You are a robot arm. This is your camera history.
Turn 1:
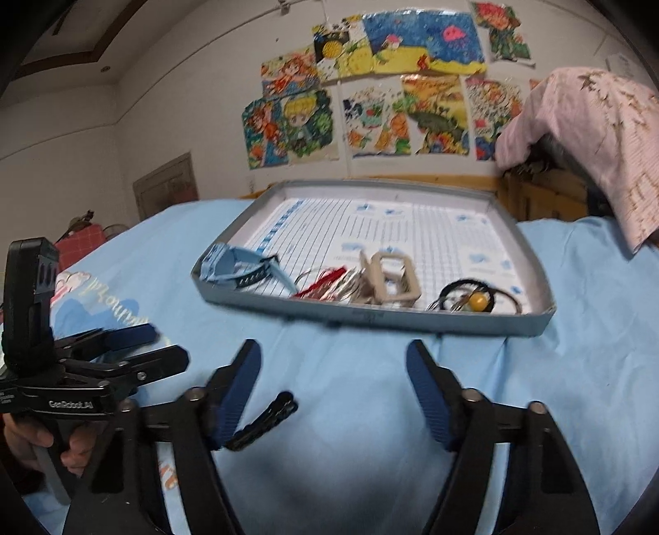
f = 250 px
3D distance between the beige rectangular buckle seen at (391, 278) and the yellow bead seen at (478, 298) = 8.4 cm
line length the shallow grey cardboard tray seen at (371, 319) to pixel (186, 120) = 174.1 cm
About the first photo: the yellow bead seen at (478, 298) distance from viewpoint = 18.1 cm
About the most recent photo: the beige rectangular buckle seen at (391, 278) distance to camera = 23.4 cm
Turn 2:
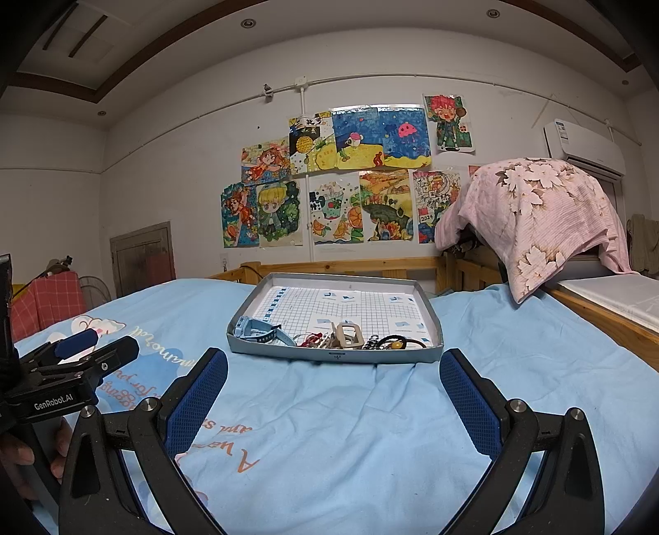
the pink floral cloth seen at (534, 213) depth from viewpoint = 41.3 cm
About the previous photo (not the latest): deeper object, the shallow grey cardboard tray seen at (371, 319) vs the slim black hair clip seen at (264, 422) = the shallow grey cardboard tray
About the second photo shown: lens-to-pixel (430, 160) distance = 114.0 cm
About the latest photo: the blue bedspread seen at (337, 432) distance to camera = 22.8 cm
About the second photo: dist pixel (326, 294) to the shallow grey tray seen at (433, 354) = 28.0 cm
